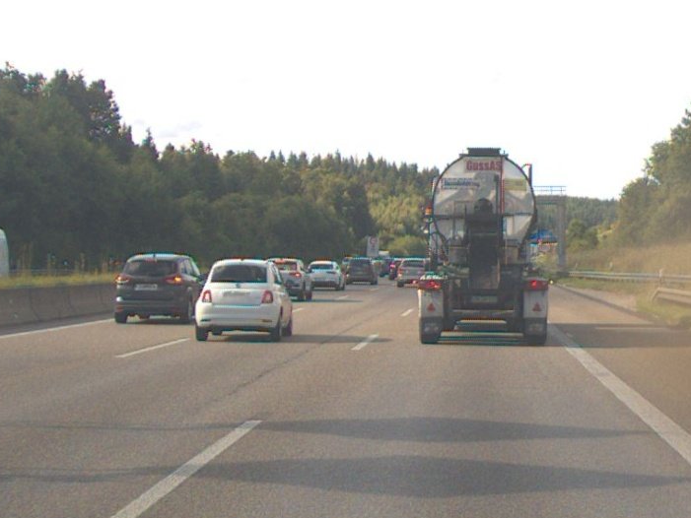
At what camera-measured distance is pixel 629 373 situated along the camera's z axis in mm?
21773

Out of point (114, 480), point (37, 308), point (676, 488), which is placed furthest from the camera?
point (37, 308)

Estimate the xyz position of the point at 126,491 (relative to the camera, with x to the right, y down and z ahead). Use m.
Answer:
(-1.45, 1.49, 10.89)

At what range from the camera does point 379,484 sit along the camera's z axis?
1112cm

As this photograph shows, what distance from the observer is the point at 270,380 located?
20.5 meters

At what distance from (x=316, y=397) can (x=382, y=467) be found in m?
6.16

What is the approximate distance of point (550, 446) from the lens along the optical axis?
43.3ft

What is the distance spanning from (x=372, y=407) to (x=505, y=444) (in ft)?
11.8

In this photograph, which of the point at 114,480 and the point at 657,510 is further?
the point at 114,480

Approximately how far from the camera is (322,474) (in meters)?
11.7

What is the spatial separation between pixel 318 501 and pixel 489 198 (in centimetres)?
2000

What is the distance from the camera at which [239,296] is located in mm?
29655

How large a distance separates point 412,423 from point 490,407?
2004mm

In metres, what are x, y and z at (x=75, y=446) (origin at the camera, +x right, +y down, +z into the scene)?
(-2.21, 1.48, 13.48)

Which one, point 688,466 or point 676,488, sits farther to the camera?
point 688,466

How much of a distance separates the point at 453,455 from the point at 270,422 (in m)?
3.04

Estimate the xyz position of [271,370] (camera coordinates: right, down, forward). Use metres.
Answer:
(-1.01, 1.49, 22.45)

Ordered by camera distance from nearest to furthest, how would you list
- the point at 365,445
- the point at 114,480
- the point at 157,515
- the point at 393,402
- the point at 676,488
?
the point at 157,515 → the point at 676,488 → the point at 114,480 → the point at 365,445 → the point at 393,402

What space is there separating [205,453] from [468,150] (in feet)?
59.4

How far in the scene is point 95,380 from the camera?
20635 mm

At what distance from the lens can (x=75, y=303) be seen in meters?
42.9

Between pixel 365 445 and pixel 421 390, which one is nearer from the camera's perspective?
pixel 365 445

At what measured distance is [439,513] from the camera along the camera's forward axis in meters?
9.70
